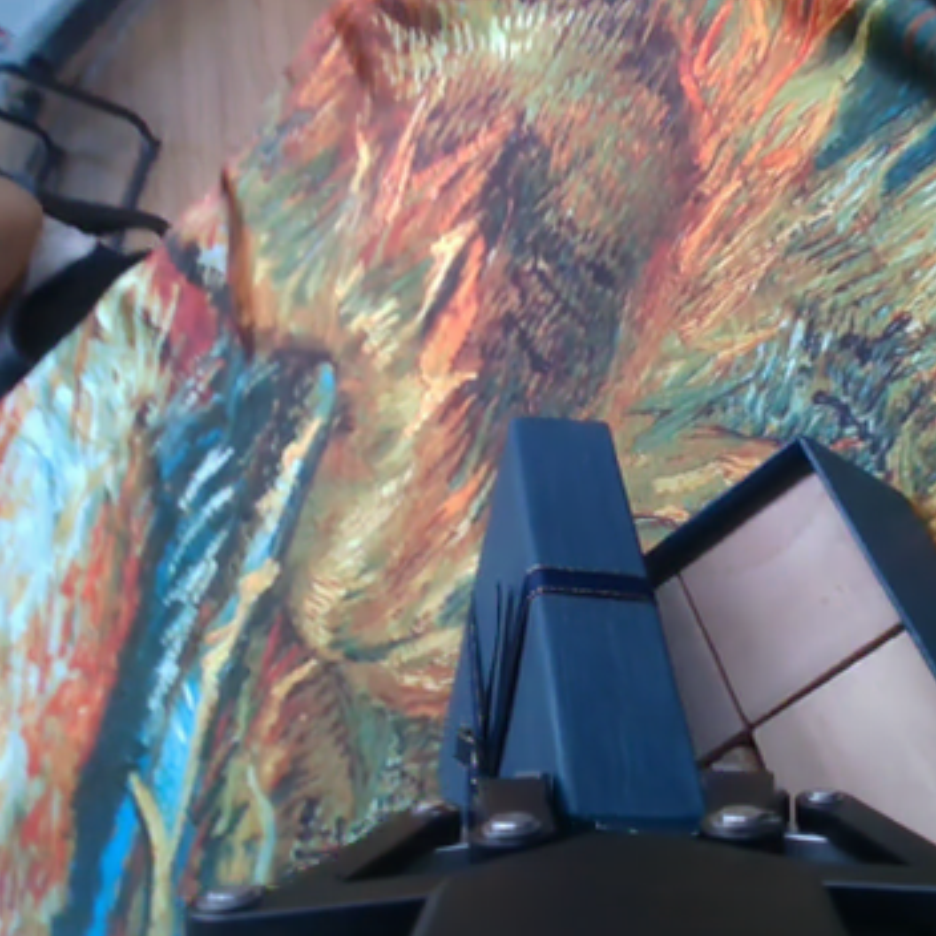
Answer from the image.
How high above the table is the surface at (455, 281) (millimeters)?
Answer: about 0 millimetres
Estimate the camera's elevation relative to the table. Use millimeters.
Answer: about 368 millimetres
